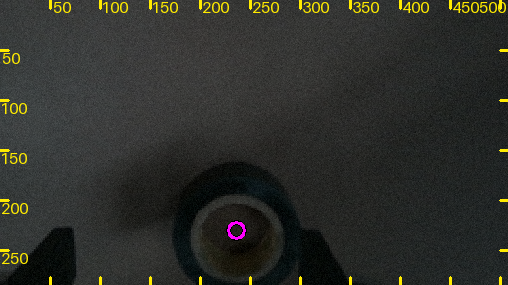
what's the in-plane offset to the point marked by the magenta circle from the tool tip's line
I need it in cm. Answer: right by 2.1; up by 1.0
